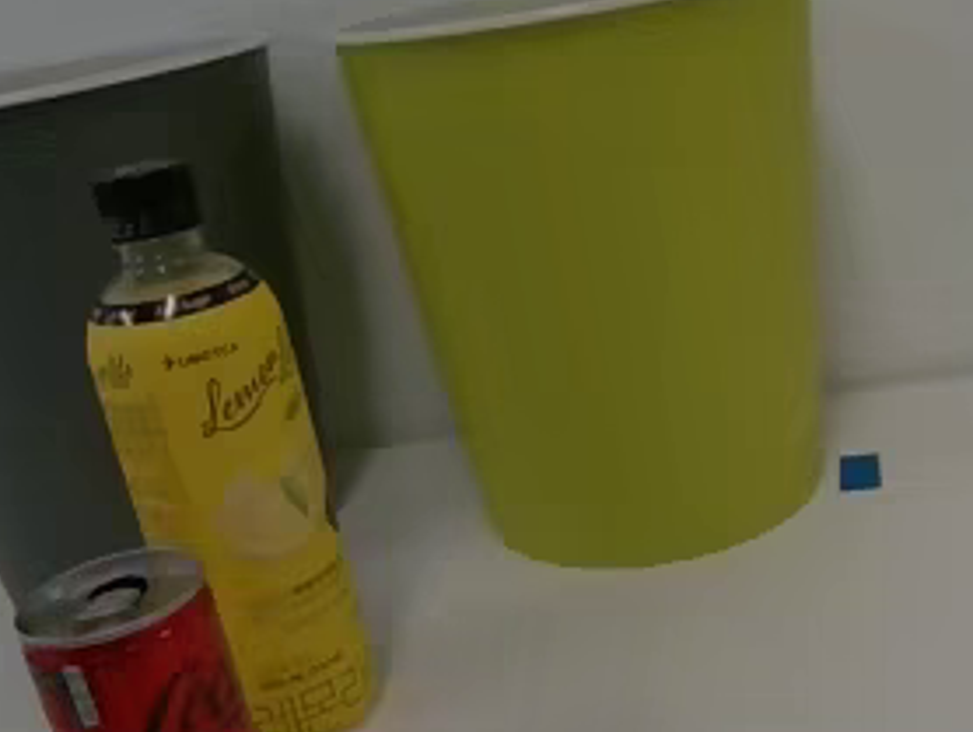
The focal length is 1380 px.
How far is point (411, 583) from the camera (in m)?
0.60
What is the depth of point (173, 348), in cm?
42.8
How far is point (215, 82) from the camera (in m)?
0.56
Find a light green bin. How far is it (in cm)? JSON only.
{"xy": [610, 257], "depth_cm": 51.9}
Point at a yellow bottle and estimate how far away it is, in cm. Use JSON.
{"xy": [201, 397], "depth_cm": 43.3}
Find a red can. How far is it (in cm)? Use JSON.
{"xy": [145, 660], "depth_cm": 36.8}
